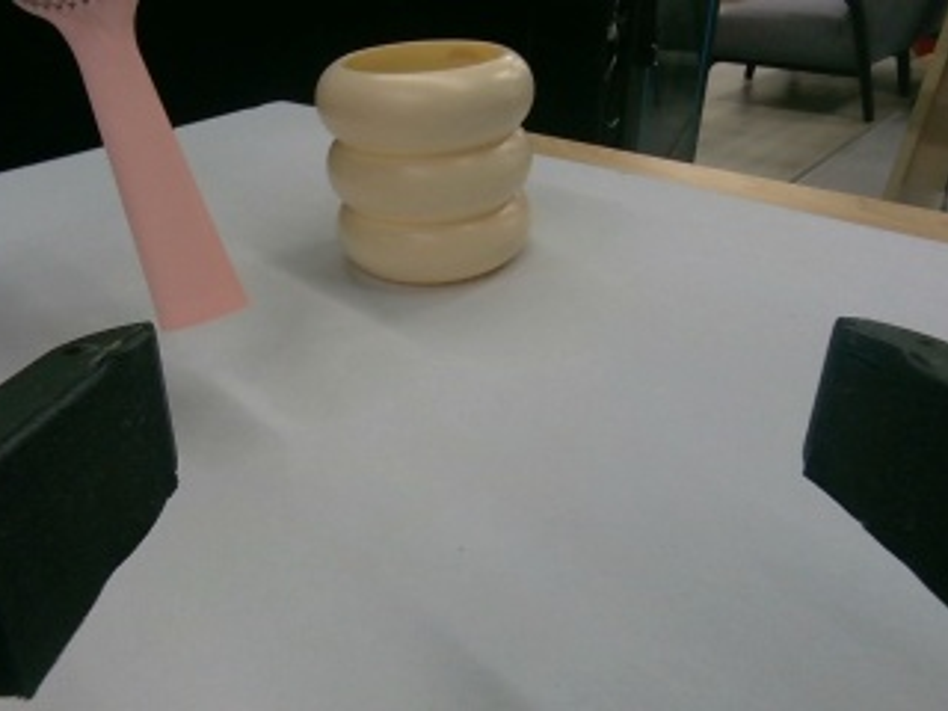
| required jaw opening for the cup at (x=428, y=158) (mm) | 98 |
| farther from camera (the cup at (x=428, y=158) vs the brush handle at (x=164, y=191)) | cup |
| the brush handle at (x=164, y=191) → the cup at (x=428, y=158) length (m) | 0.118 |
